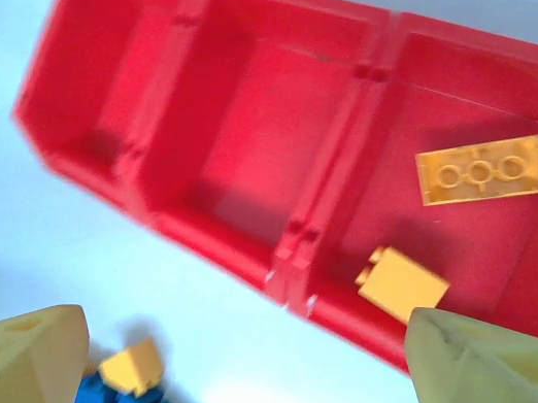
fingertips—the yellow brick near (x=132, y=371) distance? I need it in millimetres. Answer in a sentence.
Right now, the yellow brick near (x=132, y=371) is 251 millimetres from the gripper tips.
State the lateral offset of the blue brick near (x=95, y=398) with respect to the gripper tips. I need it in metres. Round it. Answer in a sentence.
The side-to-side move that centers the gripper on the blue brick near (x=95, y=398) is 0.12 metres to the left.
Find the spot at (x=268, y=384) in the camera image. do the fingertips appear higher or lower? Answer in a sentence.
The fingertips are higher in the camera image.
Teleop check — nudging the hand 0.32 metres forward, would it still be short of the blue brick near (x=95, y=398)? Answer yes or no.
no
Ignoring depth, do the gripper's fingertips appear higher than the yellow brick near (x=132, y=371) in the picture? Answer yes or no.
Yes.
